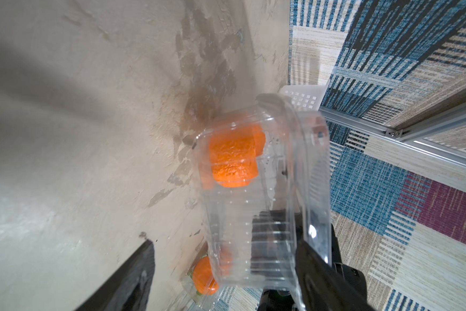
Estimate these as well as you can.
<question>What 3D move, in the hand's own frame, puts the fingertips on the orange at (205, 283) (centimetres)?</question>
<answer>It's 4.2 centimetres left, 30.3 centimetres down and 14.1 centimetres forward.</answer>
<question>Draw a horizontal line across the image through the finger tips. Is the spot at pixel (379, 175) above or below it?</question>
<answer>The spot at pixel (379, 175) appears above the finger tips in the image.</answer>
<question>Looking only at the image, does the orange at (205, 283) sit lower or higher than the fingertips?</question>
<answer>In the image, the orange at (205, 283) appears lower than the fingertips.</answer>
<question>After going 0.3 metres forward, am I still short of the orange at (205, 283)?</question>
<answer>No</answer>
